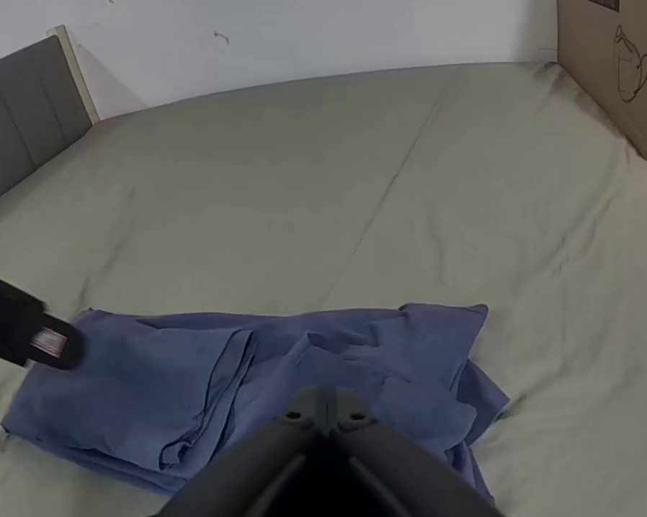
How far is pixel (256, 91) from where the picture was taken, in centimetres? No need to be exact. 105
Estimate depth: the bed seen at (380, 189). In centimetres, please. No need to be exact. 53
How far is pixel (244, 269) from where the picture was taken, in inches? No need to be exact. 18
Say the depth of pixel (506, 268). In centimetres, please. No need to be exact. 38
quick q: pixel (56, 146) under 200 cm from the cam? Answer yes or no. yes
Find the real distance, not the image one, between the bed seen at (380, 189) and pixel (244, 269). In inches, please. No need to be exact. 8
